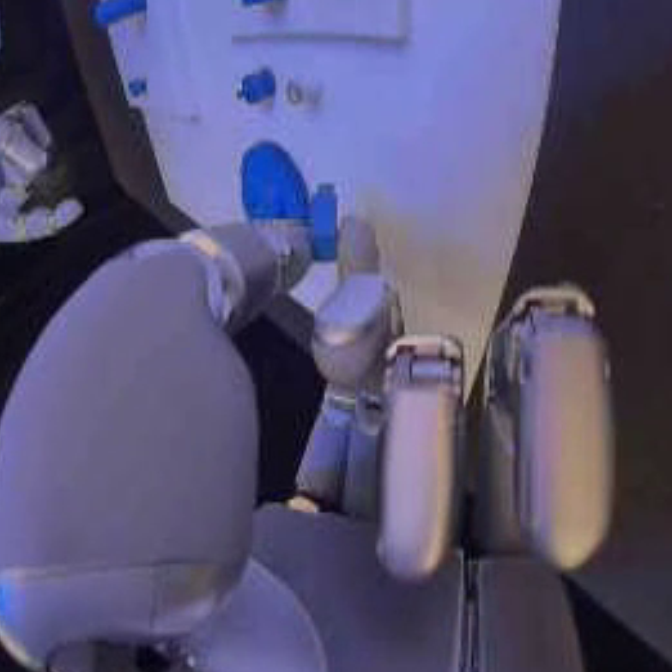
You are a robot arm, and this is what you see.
The camera is separated from the spot at column 433, row 135 by 13.0cm.
Between the spot at column 562, row 109 and the spot at column 356, row 19, the one that lies farther from the camera is the spot at column 356, row 19.
From where the picture was taken, the spot at column 477, row 91 is about 10.8cm away.
In this image, the depth of the spot at column 323, row 173 is roughly 18.7cm.
distance from the spot at column 477, row 91 to the spot at column 487, row 196 is roughly 3.4cm
